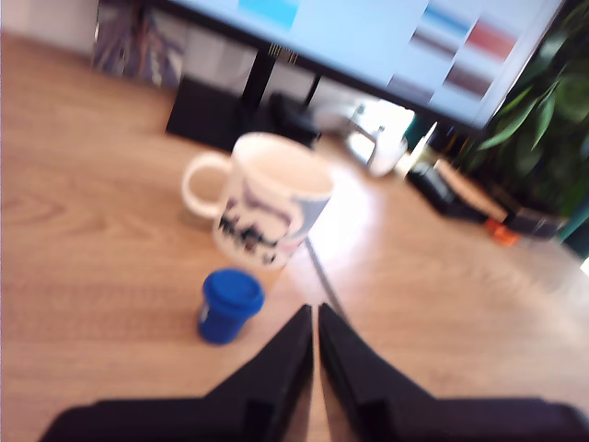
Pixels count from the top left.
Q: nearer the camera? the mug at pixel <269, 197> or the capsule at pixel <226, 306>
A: The capsule
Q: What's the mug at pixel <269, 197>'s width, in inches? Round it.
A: 4 inches
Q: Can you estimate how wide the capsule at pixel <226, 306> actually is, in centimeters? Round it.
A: 3 centimeters
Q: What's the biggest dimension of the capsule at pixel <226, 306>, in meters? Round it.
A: 0.05 meters
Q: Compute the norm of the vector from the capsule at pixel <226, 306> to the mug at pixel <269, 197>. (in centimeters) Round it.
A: 9 centimeters
